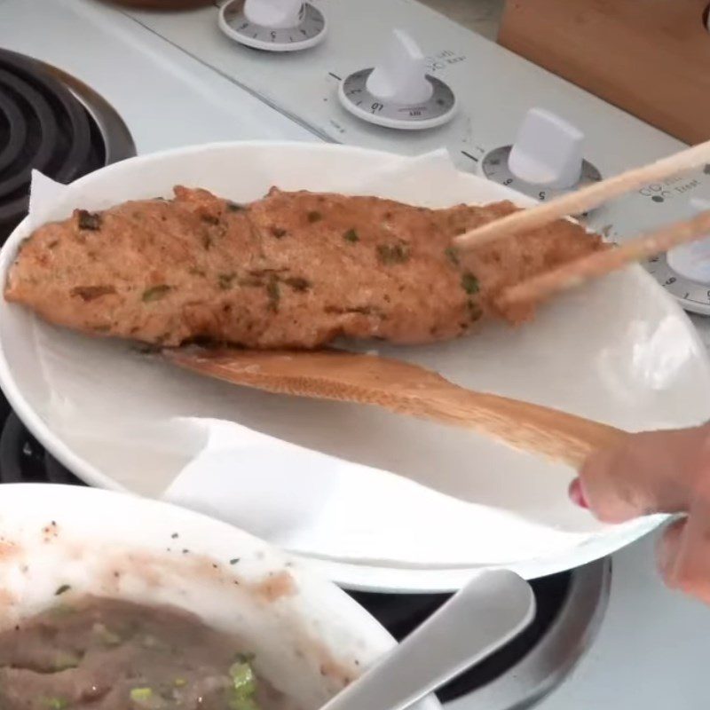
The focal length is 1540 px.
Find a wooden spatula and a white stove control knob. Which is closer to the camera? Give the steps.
Wooden spatula: at (406, 395), depth ≈ 58.9 cm
White stove control knob: at (541, 158), depth ≈ 75.0 cm
Compare the depths: 58.9 < 75.0
Closer to the camera: wooden spatula
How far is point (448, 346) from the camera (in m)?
0.668
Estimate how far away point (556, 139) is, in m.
0.742
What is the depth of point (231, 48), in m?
0.832
